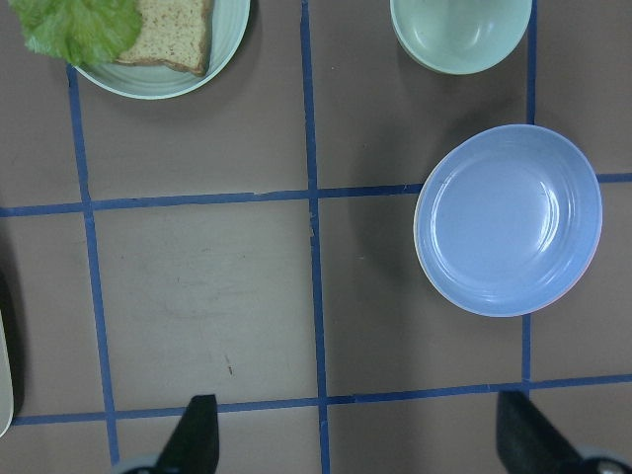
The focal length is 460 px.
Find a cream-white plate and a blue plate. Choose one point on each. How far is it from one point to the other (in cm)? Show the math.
Cream-white plate: pixel (152, 83), depth ≈ 47.1 cm
Blue plate: pixel (508, 212), depth ≈ 51.1 cm
Difference in the image plane ≈ 40.4 cm
Depth difference = 51.1 − 47.1 = 4.0 cm
Straight-line distance = √(difference in the image plane² + depth difference²) = √(40.4² + 4.0²) = 40.6 cm
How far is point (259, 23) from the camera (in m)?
0.48
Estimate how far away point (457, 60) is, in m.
0.47
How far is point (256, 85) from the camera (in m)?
0.49
